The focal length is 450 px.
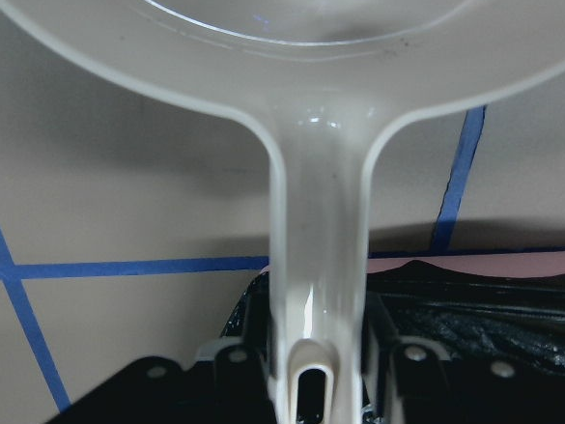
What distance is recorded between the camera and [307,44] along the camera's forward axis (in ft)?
0.587

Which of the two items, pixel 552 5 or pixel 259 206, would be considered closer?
pixel 552 5

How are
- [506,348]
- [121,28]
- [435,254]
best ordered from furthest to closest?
[435,254] → [506,348] → [121,28]

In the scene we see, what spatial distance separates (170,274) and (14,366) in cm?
12.7

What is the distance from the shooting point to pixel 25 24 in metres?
0.113

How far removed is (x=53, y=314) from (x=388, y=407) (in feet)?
0.730

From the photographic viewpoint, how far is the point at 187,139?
0.211 metres

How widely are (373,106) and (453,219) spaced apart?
13.5cm

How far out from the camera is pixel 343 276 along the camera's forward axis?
0.150 m

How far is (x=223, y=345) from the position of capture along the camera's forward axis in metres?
0.112

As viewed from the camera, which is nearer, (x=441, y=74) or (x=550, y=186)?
(x=441, y=74)

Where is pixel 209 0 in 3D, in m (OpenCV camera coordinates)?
(-0.028, -0.081, 0.172)

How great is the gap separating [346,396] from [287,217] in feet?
0.214

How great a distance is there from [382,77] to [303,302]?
0.082m

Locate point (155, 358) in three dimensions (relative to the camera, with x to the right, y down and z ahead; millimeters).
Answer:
(-29, 34, 106)

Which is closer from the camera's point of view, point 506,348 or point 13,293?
point 506,348

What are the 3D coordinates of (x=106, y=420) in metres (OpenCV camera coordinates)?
(-0.034, 0.040, 0.087)

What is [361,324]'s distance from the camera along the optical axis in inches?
5.83

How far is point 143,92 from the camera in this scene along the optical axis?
4.77 inches

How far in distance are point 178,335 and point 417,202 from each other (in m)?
0.165

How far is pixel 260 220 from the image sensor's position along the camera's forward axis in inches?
9.44

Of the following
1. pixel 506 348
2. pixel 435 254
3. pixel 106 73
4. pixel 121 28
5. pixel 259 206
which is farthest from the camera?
pixel 435 254

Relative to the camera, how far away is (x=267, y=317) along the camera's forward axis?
0.133 metres
